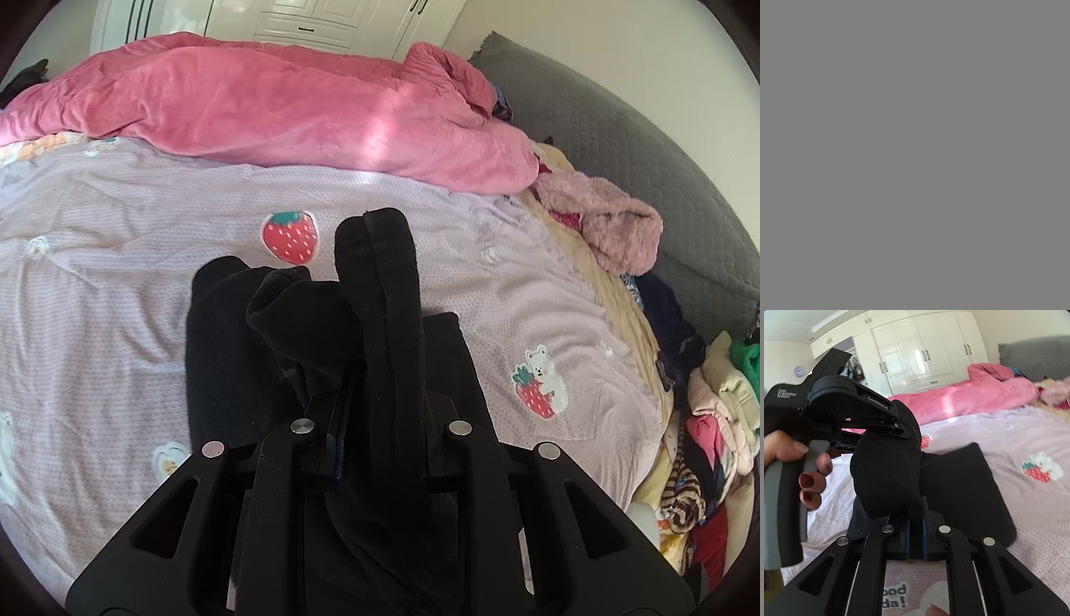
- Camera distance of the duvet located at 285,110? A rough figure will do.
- about 30cm
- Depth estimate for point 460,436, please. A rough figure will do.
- about 7cm
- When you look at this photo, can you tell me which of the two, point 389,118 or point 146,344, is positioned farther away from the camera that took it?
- point 389,118
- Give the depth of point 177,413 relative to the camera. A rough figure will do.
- about 16cm
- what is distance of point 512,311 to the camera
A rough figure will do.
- about 35cm
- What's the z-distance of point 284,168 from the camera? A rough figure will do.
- about 33cm
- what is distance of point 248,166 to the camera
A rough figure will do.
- about 32cm
